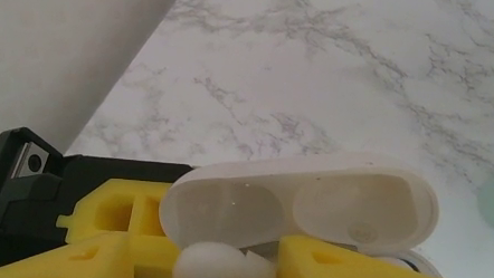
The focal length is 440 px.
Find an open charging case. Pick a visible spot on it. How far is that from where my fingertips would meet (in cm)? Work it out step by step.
Where the fingertips would meet: at (209, 248), depth: about 9.4 cm
Open charging case: at (338, 208), depth: about 9.0 cm
Forward = object depth - fingertip depth = 9.0 - 9.4 = -0.4 cm
Right of the fingertips: about 2.7 cm
Down from the fingertips: about -1.0 cm
Total distance = sqrt(forward^2 + right^2 + down^2) = sqrt((-0.4)^2 + 2.7^2 + (-1.0)^2) = 2.9 cm
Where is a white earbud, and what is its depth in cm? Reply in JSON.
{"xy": [224, 275], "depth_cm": 8.7}
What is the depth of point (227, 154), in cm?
51.4
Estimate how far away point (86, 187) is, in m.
0.12
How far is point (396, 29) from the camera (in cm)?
48.5
